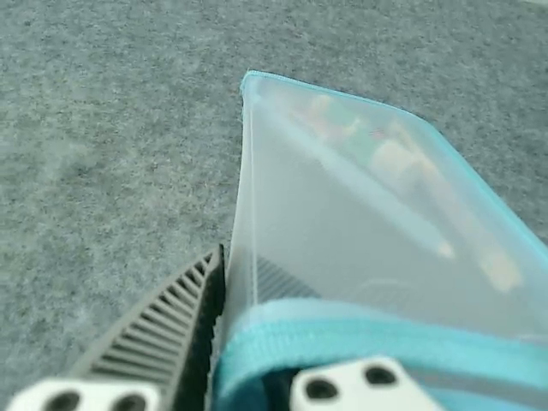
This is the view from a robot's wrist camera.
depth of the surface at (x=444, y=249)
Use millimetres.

Approx. 217 millimetres.

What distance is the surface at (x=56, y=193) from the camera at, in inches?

Approx. 8.3 inches.

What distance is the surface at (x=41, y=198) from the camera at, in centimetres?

Approx. 20.9 centimetres.

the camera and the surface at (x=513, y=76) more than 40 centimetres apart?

No.

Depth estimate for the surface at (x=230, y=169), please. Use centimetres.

Approx. 23.5 centimetres.

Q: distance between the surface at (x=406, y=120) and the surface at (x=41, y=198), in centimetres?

Approx. 23.3 centimetres.

